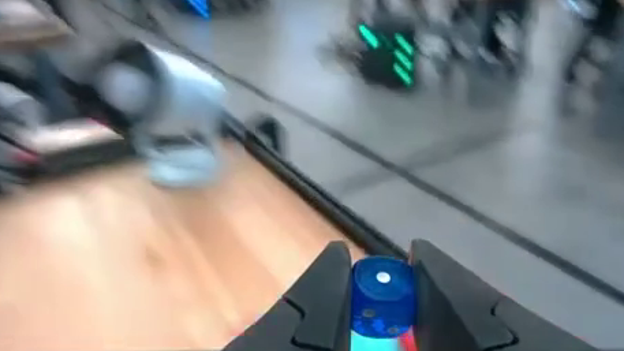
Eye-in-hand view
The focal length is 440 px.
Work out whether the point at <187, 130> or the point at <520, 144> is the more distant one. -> Farther: the point at <520, 144>
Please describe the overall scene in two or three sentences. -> The view looks past a dark two-fingered gripper, with a blue object near its fingertips, over a light wooden surface with a dark edge. A pale, blurred object stands on the surface towards the upper left. Beyond the edge lies a grey floor, with dark equipment showing bright green lights in the background.
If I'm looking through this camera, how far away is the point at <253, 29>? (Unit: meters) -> About 5.11 m.
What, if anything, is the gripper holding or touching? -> The gripper appears to be holding a blue object with pale spots between its fingers.
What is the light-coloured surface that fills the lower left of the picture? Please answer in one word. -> Table
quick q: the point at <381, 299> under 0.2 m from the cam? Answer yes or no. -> Yes.
